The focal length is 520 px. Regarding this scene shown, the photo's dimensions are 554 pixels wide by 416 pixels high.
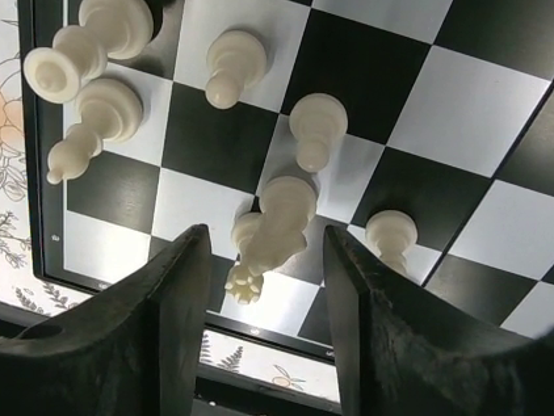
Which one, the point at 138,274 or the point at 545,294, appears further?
the point at 545,294

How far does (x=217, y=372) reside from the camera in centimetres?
26.9

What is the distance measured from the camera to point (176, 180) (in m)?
0.17

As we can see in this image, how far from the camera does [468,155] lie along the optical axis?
0.472 ft

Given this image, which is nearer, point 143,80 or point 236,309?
point 143,80

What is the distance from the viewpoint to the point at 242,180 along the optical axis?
0.16m

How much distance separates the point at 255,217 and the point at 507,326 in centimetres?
9.8

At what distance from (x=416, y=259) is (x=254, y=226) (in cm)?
5.5

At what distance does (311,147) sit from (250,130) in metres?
0.03

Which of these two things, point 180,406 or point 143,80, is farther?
point 143,80

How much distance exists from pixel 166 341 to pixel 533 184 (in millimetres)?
111

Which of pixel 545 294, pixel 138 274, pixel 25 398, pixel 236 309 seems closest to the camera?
pixel 25 398

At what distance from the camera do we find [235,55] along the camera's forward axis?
12.6 centimetres

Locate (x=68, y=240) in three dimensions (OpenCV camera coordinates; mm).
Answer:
(-78, 12, 193)

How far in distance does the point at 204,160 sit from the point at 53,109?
0.05 meters

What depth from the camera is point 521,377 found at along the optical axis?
0.04 metres

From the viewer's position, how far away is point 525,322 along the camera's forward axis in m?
0.18

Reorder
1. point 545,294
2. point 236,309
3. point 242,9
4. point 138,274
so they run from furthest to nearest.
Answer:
point 236,309 → point 545,294 → point 242,9 → point 138,274

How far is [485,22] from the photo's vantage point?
12.0 centimetres

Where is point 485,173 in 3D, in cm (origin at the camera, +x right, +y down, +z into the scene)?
(5.9, -1.0, 14.7)

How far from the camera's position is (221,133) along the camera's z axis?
0.499 ft

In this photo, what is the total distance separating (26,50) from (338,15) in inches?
3.54

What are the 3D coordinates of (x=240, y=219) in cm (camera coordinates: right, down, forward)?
(-1.2, 0.4, 17.1)
